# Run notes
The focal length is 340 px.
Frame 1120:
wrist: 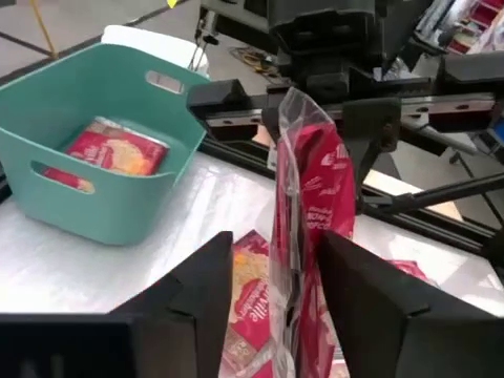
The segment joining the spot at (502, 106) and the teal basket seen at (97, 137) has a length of 43 cm.
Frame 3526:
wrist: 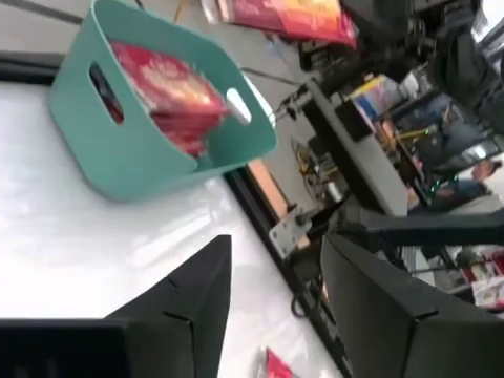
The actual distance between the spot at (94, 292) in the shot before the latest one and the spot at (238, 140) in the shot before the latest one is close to 21 cm.
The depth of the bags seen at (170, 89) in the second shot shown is 38 cm.
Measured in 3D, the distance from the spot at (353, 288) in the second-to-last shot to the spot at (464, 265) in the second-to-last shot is 61 cm.
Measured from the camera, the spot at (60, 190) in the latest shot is 32 cm away.
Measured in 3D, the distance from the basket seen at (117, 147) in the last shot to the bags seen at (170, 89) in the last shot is 11 cm.
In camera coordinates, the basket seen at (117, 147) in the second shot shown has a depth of 31 cm.
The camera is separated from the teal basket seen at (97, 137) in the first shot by 44 cm.
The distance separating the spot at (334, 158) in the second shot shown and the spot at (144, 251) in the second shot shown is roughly 62 cm.
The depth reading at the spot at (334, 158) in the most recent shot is 87 cm.
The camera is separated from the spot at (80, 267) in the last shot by 29 cm.
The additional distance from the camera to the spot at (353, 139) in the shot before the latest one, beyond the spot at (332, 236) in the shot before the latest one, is 9 cm.
